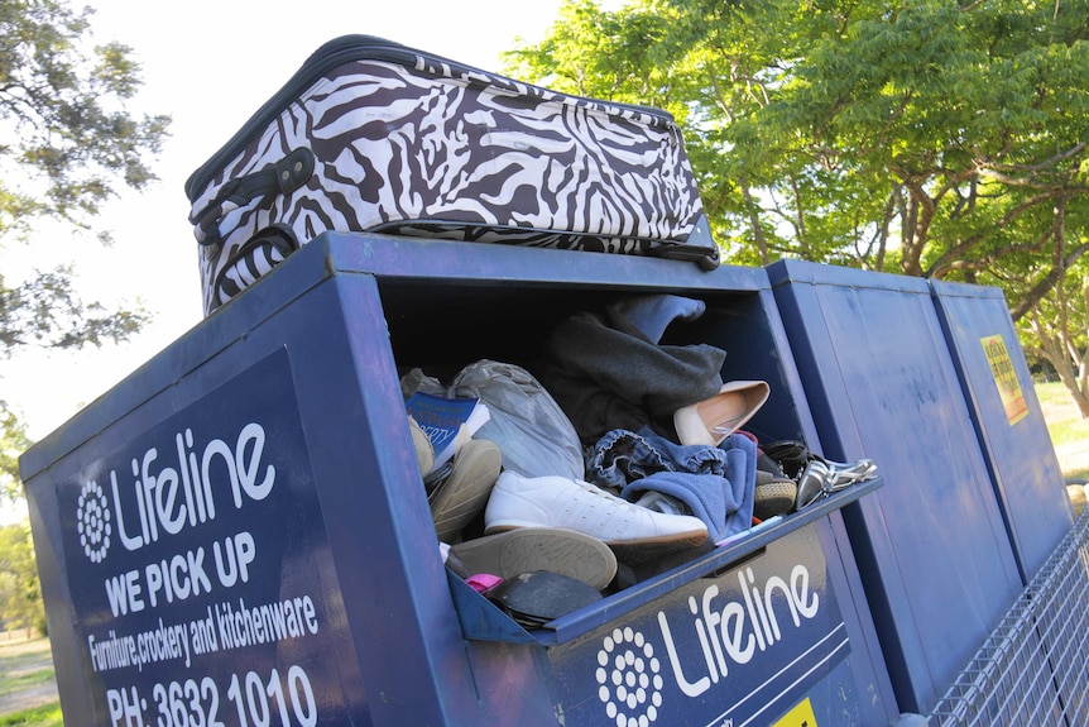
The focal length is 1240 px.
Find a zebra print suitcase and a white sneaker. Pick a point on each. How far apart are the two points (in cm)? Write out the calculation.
Zebra print suitcase: at (440, 168), depth ≈ 166.0 cm
White sneaker: at (588, 515), depth ≈ 165.3 cm
Difference across the image ≈ 50.2 cm
Depth difference = 166.0 - 165.3 = 0.7 cm
Total distance = √(difference across the image² + depth difference²) = √(50.2² + 0.7²) = 50.2 cm
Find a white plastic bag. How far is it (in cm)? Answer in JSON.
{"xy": [522, 420], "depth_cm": 196.1}
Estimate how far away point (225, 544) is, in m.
1.677
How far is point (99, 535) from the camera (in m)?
1.955
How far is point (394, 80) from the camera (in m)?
1.644
